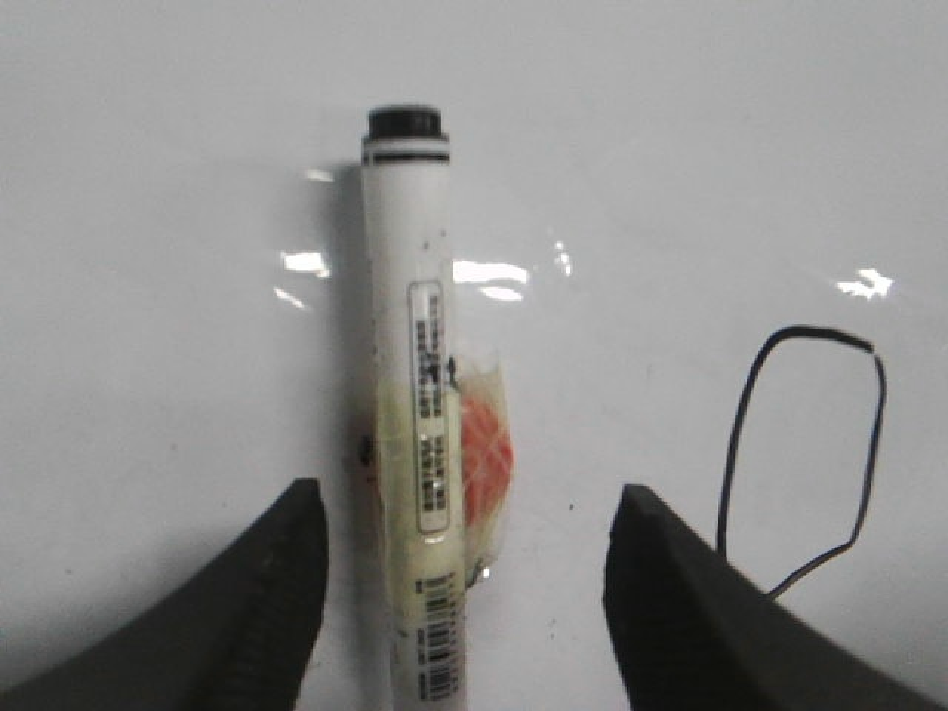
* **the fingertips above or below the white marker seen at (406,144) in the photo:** below
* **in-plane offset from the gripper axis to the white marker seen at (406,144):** 1 cm left, 6 cm up
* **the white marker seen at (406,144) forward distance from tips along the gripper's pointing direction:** 2 cm
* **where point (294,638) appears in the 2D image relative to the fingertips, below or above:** below
